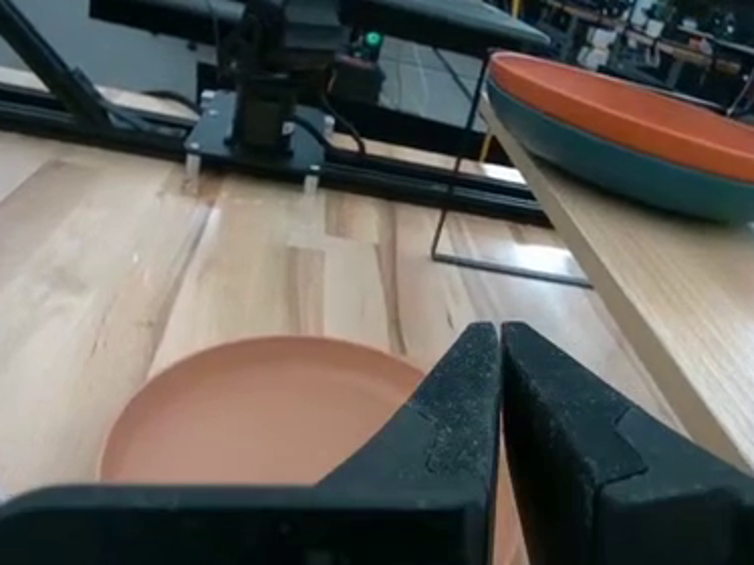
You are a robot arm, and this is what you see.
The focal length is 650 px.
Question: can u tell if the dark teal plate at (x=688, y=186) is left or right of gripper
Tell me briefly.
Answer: To reach the dark teal plate at (x=688, y=186), the hand has to go right.

